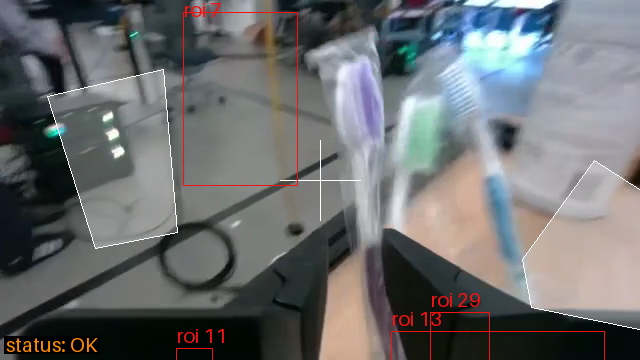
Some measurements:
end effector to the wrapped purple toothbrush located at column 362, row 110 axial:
13 mm
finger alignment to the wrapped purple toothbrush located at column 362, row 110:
right 3 mm, up 41 mm
